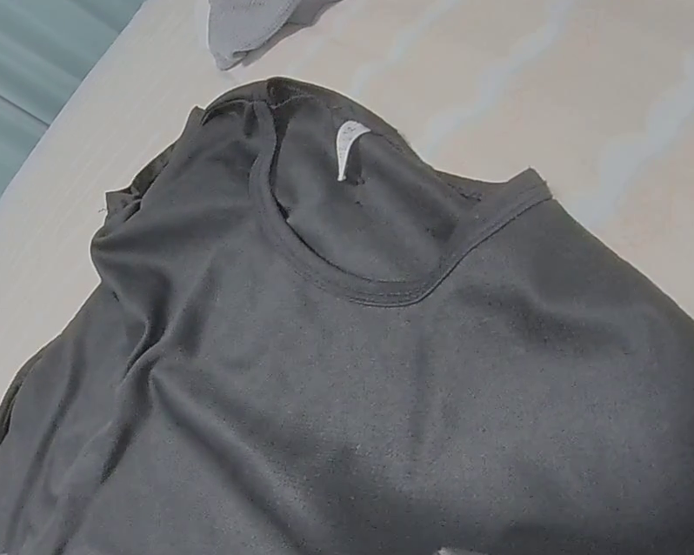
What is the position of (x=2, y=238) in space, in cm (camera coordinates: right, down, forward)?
(-75.9, -11.1, 82.0)

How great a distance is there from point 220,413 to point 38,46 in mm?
1621

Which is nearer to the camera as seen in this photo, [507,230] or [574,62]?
[507,230]

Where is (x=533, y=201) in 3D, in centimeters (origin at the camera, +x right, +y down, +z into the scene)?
(6.7, -2.7, 16.3)

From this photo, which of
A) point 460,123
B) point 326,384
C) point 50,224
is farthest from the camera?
point 50,224

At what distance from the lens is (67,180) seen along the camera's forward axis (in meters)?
0.611

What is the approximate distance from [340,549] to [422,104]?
0.202m

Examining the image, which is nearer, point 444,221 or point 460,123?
point 444,221

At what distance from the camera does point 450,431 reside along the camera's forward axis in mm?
146

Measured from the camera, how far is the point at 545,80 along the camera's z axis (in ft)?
0.633

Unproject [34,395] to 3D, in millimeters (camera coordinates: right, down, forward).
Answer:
(-259, 96, 308)

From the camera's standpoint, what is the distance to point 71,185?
0.578 metres

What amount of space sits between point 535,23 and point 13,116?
1728 millimetres

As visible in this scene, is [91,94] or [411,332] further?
[91,94]

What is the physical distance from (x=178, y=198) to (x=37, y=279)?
351mm

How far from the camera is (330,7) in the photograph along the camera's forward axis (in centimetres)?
33.6

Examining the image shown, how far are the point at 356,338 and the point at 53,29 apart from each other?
63.86 inches

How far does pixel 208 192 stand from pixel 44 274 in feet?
1.157

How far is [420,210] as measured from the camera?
0.192 meters

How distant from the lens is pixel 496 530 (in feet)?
0.393

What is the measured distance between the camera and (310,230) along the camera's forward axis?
0.739 feet

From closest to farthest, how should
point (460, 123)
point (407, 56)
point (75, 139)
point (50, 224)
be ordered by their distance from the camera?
point (460, 123), point (407, 56), point (50, 224), point (75, 139)

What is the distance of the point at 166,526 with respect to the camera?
0.177m
